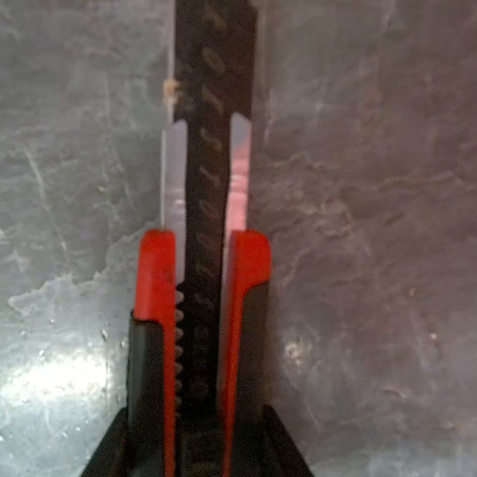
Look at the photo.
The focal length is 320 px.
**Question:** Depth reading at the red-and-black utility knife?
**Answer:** The depth is 7.7 centimetres.

